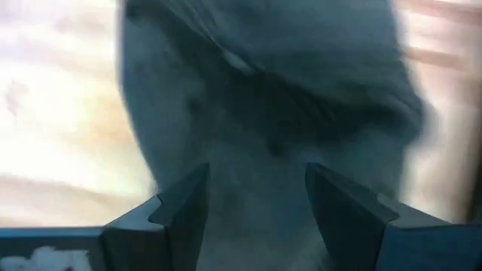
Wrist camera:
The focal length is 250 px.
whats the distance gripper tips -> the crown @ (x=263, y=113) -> 0.122 meters
